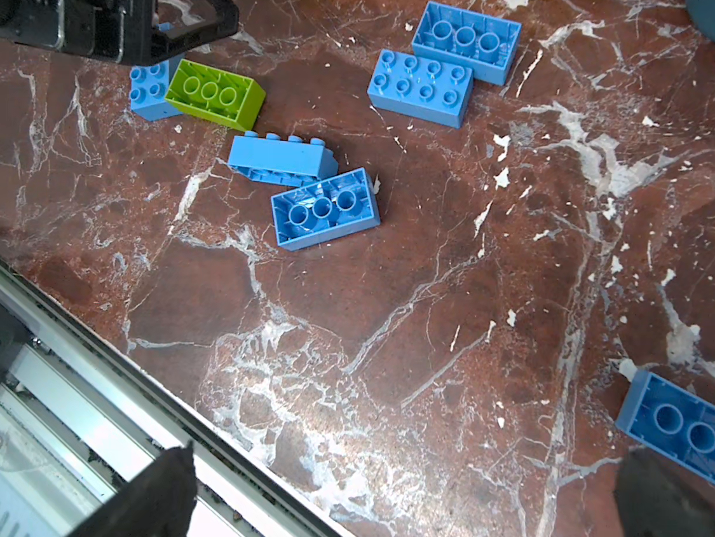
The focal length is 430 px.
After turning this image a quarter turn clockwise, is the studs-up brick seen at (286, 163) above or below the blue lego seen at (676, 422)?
Above
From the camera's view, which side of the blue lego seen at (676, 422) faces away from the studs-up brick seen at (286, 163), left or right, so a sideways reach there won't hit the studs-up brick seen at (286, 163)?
Right
